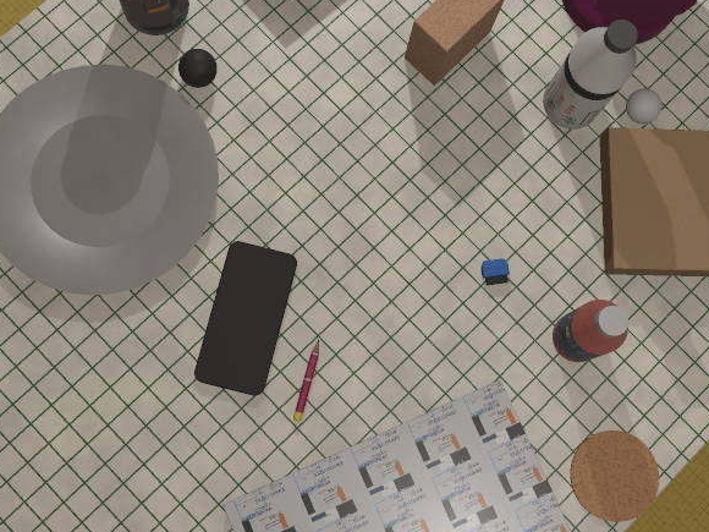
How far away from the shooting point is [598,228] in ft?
3.692

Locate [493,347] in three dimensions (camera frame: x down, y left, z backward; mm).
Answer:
(90, -152, -1091)

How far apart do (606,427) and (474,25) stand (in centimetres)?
45.7

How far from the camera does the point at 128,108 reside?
3.651ft

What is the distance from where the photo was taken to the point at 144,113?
1112 millimetres

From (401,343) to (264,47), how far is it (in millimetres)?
374

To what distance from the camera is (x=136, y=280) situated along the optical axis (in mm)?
1067

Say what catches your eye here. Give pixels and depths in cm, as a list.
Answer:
- bottle (592,75): 101.3 cm
- plate (97,179): 109.9 cm
- ball (643,105): 111.7 cm
- box (454,26): 105.7 cm

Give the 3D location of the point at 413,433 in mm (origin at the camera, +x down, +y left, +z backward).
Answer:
(170, -60, -1011)

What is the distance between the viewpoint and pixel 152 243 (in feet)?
3.550

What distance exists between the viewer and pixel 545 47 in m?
1.165

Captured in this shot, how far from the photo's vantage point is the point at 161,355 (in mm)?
1069

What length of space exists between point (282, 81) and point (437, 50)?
185 millimetres

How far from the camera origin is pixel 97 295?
1.078 metres

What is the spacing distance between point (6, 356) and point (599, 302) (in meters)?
0.623
